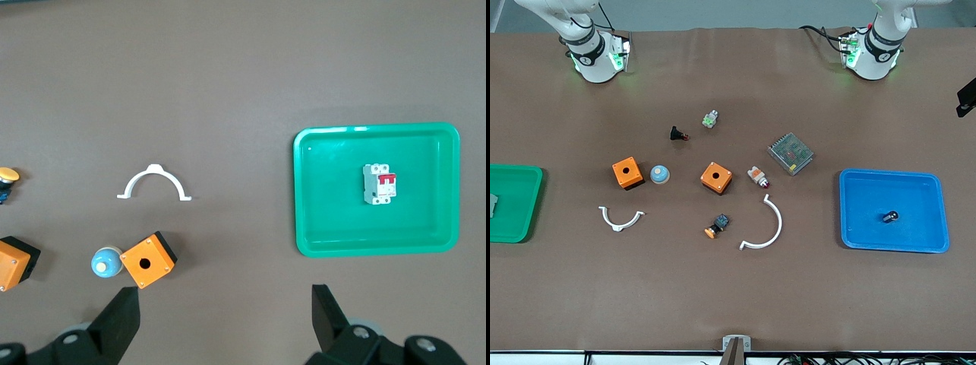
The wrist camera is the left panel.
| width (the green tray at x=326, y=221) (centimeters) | 33.0 |
